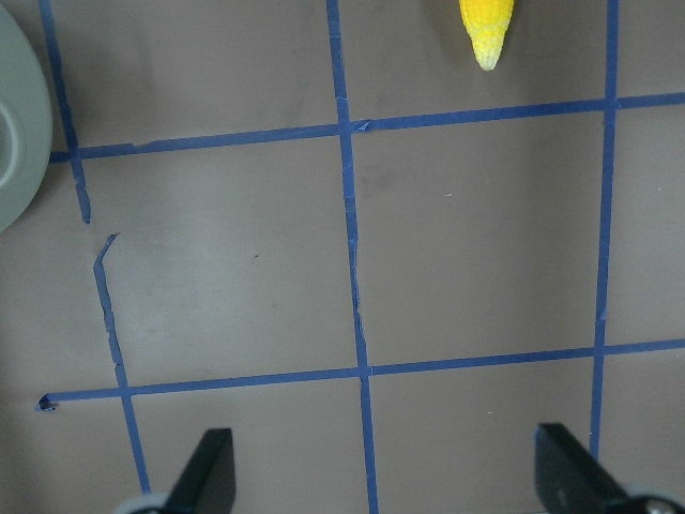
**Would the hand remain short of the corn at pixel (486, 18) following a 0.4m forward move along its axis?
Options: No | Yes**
No

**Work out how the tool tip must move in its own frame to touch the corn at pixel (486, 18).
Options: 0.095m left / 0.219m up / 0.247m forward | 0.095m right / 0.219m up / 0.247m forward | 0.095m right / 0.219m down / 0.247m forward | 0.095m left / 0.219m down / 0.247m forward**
0.095m right / 0.219m up / 0.247m forward

